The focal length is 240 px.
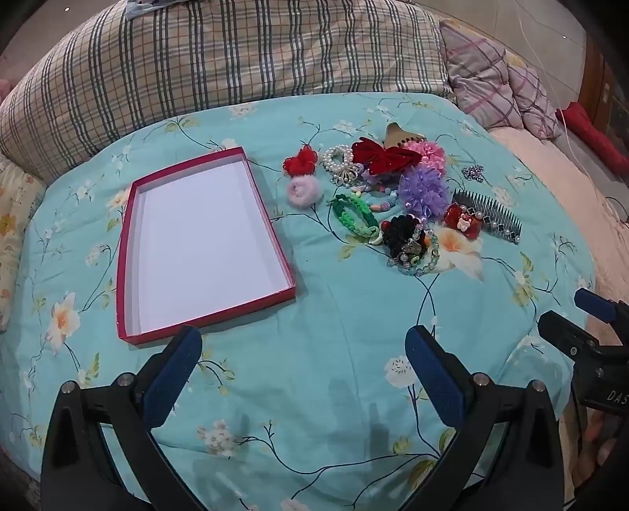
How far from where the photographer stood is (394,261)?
253mm

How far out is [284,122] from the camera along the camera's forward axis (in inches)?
16.83

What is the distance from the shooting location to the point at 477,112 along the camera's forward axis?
1.638ft

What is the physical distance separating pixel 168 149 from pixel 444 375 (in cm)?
51.7

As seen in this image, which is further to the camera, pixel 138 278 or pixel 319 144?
pixel 319 144

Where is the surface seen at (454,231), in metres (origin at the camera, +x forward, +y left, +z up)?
(0.271, -0.198, 0.033)

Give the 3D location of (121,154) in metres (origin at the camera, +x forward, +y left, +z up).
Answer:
(0.384, 0.395, 0.225)

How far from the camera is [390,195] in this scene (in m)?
0.307

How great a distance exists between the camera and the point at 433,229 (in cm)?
27.6

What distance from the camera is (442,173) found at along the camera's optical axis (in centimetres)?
31.2

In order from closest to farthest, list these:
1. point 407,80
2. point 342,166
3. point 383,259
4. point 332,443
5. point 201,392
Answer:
1. point 332,443
2. point 201,392
3. point 383,259
4. point 342,166
5. point 407,80

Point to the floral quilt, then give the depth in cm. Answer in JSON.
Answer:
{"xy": [334, 334], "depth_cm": 21.6}

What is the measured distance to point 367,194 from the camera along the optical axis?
1.069 ft

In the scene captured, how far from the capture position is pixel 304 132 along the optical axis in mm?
410

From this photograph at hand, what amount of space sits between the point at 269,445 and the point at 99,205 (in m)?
0.488

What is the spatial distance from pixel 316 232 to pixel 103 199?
421 millimetres

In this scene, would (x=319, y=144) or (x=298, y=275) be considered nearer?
(x=298, y=275)

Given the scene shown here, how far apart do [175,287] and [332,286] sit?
0.187 m
